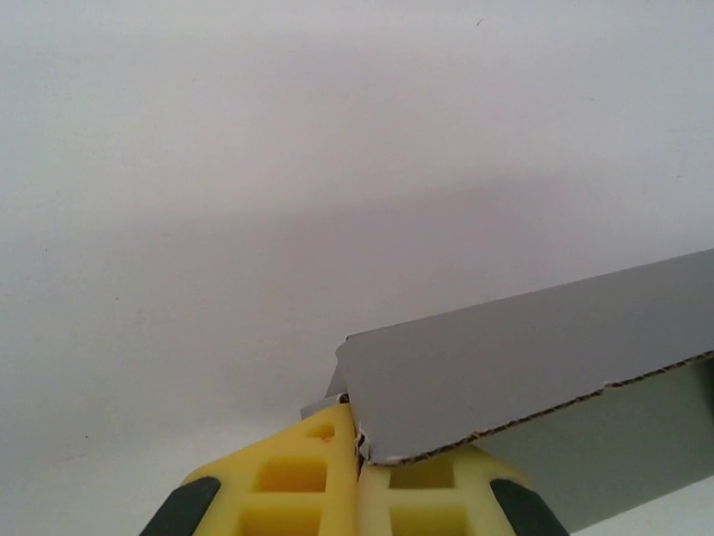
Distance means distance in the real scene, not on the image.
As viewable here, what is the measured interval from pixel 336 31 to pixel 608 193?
17.8 centimetres

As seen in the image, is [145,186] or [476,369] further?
[145,186]

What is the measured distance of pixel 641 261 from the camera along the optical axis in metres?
0.239

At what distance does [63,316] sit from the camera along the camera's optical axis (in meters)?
0.179

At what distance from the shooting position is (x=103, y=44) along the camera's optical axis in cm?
21.8

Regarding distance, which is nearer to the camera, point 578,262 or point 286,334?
point 286,334

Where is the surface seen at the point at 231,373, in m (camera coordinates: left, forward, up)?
(0.053, 0.185, -0.045)

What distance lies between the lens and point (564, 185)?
24.4 cm

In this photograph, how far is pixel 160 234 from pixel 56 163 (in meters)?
0.059

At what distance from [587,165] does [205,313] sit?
222 mm

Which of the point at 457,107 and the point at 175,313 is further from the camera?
the point at 457,107

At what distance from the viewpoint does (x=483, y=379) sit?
0.086 m

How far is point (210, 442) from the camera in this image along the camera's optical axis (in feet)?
0.576

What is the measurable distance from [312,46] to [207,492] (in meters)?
0.236

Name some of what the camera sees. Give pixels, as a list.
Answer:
- paper box [525, 358]

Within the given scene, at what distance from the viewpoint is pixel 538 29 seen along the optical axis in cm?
27.6

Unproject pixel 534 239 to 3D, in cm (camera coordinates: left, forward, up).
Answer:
(-9.3, 23.1, 1.5)

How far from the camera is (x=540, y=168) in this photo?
0.803 ft
